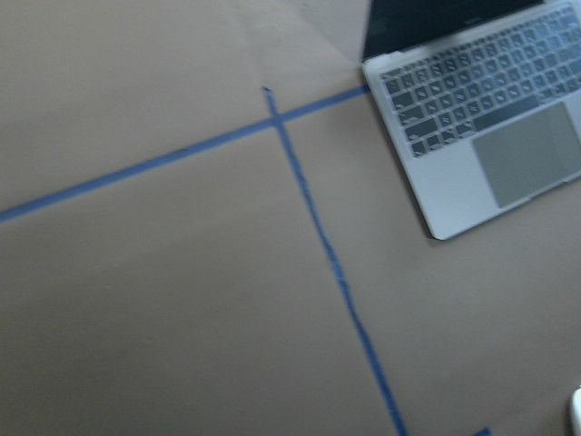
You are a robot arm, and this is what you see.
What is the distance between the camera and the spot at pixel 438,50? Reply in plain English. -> The camera is separated from the spot at pixel 438,50 by 48.2 cm.
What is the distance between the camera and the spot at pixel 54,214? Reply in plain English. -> The camera is separated from the spot at pixel 54,214 by 39.6 cm.
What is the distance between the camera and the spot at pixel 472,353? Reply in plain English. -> The camera is separated from the spot at pixel 472,353 by 45.5 cm.
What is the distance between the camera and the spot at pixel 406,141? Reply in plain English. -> The camera is separated from the spot at pixel 406,141 by 46.4 cm.
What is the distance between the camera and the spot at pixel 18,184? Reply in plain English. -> The camera is separated from the spot at pixel 18,184 by 39.3 cm.
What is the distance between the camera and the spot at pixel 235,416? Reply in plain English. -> The camera is separated from the spot at pixel 235,416 by 40.7 cm.
